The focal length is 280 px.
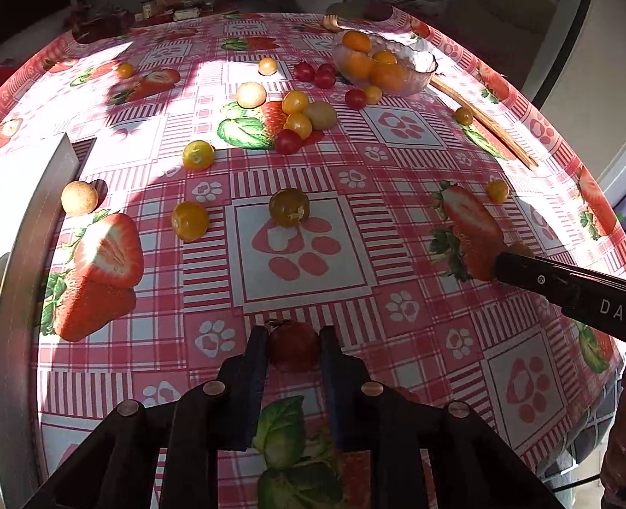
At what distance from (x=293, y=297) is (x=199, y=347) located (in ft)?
0.170

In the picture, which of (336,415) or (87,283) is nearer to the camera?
(336,415)

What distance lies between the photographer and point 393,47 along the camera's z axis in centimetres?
29.2

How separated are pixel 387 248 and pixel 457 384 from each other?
0.087m

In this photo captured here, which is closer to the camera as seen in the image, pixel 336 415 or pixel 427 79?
pixel 336 415

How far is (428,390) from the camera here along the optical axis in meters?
0.123

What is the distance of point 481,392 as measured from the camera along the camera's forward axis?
4.89 inches

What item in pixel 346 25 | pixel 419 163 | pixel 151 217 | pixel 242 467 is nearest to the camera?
pixel 242 467

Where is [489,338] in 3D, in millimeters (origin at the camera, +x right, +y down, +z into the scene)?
(107, 49, 142)

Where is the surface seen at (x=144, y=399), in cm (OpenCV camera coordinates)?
(-7.6, 6.6, 10.1)

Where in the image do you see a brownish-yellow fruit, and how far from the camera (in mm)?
(289, 207), 147 mm

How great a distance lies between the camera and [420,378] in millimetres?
126

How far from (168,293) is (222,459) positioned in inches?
3.35

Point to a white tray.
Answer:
(23,269)

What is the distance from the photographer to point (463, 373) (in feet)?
0.424

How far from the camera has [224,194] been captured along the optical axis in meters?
0.168

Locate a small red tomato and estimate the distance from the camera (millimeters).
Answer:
(294,346), 112 millimeters

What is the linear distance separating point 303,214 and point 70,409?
0.165 meters

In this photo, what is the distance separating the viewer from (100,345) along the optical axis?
0.355 feet

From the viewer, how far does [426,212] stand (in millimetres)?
186
